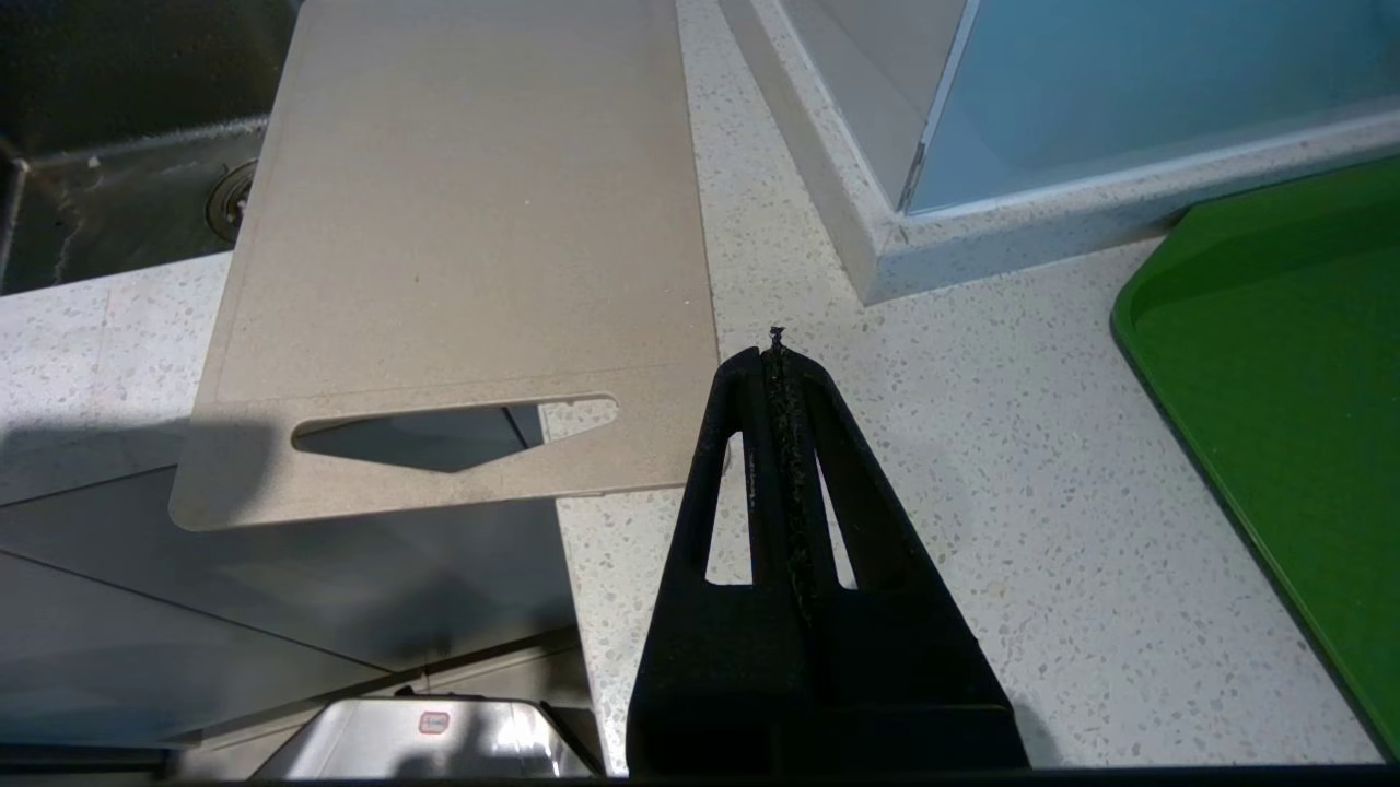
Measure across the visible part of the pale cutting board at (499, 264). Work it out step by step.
Real size ≈ 24.7 cm
Endpoints: (232, 264), (706, 264)
Apparent size = 706 - 232 = 474 px
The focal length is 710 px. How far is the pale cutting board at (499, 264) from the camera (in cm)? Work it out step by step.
Distance from the camera = focal length · real size / apparent size = 710 · 24.7 / 474 = 37.0 cm
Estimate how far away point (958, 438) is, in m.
0.318
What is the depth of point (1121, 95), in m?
0.291
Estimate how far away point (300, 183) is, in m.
0.391
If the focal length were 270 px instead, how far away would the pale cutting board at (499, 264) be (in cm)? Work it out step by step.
Distance from the camera = focal length · real size / apparent size = 270 · 24.7 / 474 = 14.1 cm
